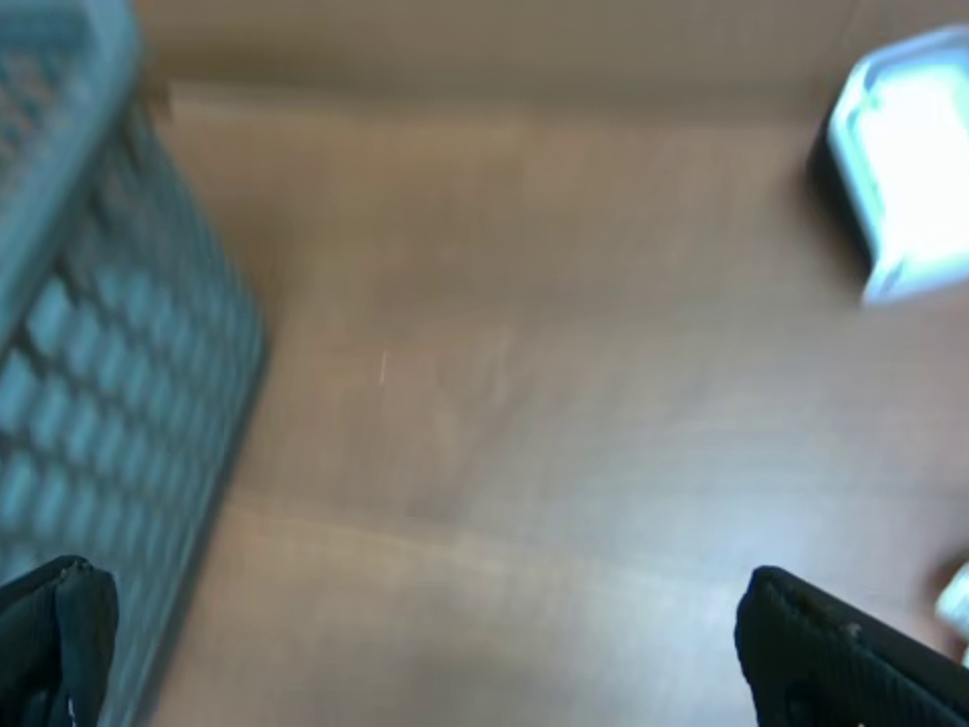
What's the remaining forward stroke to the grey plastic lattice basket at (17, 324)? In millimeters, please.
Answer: 169
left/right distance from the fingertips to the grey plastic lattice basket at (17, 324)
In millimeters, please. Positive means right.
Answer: -160
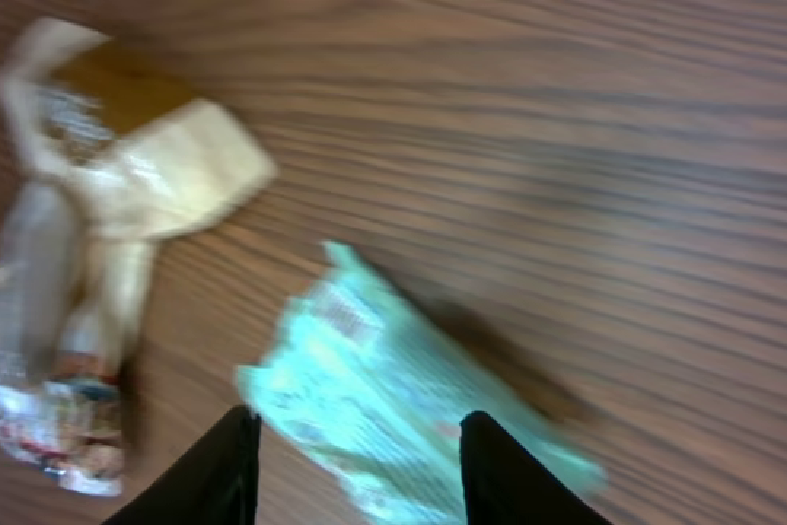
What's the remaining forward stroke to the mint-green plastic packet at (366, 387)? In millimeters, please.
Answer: 79
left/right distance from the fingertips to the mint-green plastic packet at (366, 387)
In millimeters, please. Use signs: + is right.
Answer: -3
